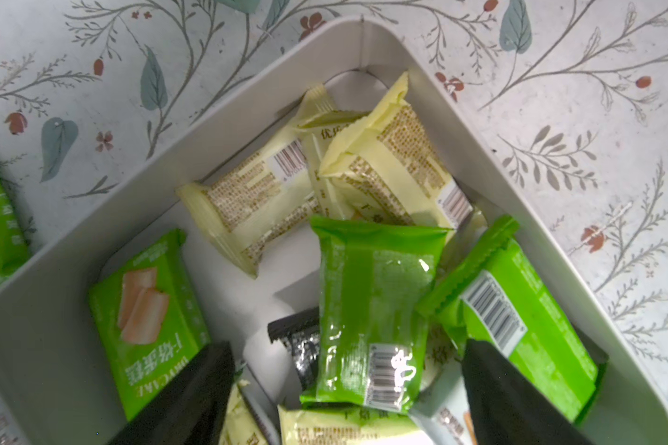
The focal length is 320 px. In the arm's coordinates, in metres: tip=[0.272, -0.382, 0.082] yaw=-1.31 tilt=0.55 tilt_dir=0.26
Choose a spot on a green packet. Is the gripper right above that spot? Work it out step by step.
Green packet: at (373, 288)
Where the gripper would land: (343, 321)
Error right in the picture ≈ 0.012 m
Error up in the picture ≈ 0.012 m
Picture right, in the arm's axes = (cos(yaw), sin(yaw)) = (cos(-1.31), sin(-1.31)) = (0.258, -0.966)
Picture up, in the arm's axes = (-sin(yaw), cos(yaw)) = (0.966, 0.258)
Move = error right × picture right + error up × picture up = 0.012 × (0.258, -0.966) + 0.012 × (0.966, 0.258) = (0.015, -0.008) m
New position = tip + move = (0.272, -0.382) + (0.015, -0.008) = (0.287, -0.390) m
Length of the move = √(0.015² + (-0.008)²) = 0.017 m
Lined up (within 0.02 m)? 0.017 < 0.02, so yes
